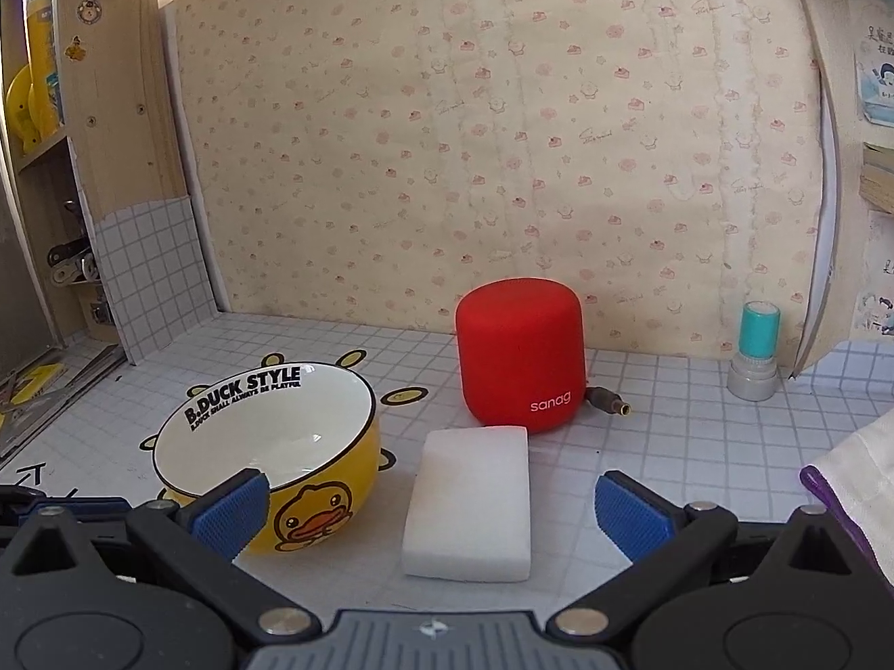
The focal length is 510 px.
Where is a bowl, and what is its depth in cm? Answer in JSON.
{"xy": [273, 448], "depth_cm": 27.5}
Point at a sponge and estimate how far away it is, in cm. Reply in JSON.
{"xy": [469, 502], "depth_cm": 23.5}
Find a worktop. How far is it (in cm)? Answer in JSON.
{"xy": [672, 441], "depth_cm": 28.0}
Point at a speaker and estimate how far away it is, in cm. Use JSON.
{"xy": [523, 353], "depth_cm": 27.7}
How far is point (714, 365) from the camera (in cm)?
34.7
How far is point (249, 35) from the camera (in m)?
0.38
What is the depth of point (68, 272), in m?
0.43
